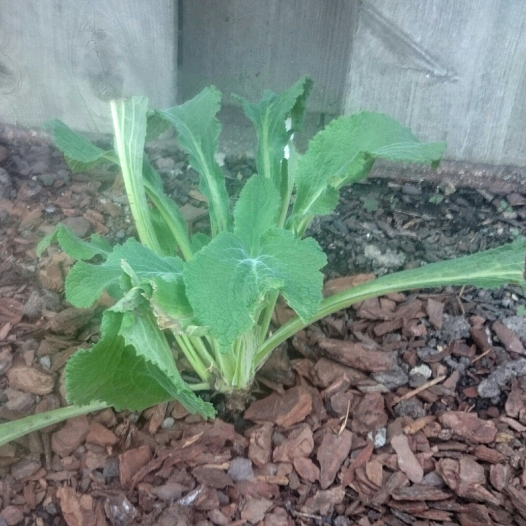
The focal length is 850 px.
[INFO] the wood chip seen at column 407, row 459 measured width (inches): 0.6
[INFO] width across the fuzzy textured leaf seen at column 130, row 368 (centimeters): 8.3
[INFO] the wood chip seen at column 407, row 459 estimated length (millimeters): 47
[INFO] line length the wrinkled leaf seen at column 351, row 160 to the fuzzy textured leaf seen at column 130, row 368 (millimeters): 277
